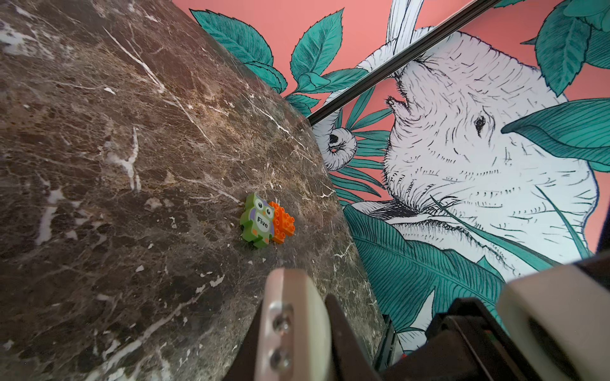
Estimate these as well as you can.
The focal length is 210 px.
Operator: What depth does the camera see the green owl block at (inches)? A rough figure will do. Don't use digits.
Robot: Twelve inches.
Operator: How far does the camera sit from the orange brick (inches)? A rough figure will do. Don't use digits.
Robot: Fifteen inches.
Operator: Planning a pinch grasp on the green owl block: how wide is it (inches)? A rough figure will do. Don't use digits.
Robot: Two inches.
